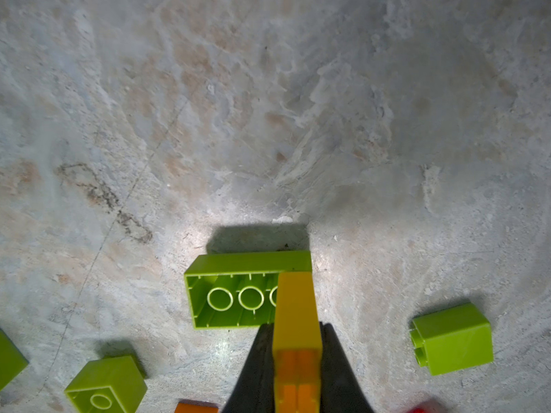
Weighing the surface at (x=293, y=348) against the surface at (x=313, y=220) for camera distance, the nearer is the surface at (x=293, y=348).
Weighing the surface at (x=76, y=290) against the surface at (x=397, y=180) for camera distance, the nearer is the surface at (x=397, y=180).
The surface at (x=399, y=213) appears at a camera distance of 12 centimetres.
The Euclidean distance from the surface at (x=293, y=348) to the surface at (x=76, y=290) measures 15 centimetres.
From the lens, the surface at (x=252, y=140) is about 12 centimetres away.
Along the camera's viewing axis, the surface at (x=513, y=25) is 9 centimetres out.
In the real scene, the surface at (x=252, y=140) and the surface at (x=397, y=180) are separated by 8 centimetres, point to point.
